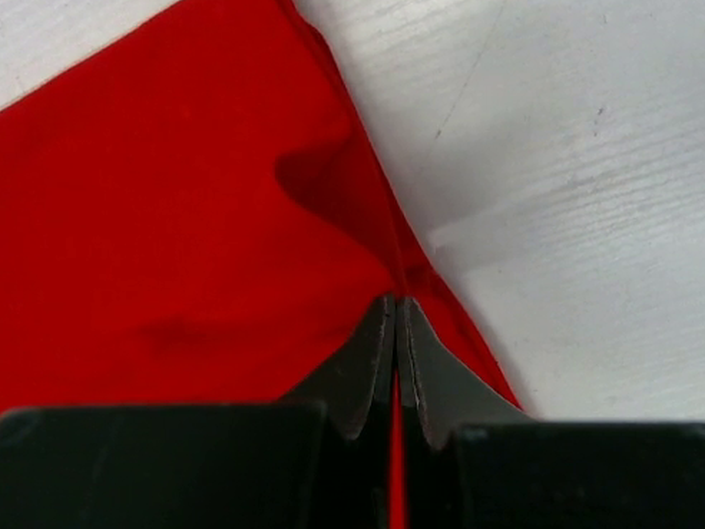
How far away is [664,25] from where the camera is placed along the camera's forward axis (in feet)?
0.480

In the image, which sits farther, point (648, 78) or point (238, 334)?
point (238, 334)

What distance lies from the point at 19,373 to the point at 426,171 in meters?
0.190

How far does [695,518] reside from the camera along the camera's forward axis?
0.095 ft

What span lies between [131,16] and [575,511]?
196 mm

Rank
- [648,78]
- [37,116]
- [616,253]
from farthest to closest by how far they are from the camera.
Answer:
[37,116]
[616,253]
[648,78]

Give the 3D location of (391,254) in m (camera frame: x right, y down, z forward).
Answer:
(0.013, -0.003, 0.183)

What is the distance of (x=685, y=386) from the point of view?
0.186 m

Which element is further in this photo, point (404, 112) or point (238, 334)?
point (238, 334)

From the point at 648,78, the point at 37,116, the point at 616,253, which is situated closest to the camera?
the point at 648,78

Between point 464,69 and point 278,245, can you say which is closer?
point 464,69

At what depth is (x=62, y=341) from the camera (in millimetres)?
233

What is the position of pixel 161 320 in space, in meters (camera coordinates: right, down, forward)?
(-0.071, 0.021, 0.217)

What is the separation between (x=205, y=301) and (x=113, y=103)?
0.073 m

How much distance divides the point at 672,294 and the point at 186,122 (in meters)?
0.167

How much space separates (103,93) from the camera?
0.614 ft

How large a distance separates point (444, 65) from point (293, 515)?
0.154 meters

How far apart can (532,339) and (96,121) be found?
0.164 meters

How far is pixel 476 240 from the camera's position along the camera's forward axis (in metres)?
0.183

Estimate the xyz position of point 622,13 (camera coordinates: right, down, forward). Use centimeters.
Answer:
(7.5, -7.0, 14.8)

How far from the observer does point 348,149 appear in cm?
17.8

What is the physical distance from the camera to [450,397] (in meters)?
0.081

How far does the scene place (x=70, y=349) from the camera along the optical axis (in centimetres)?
23.4
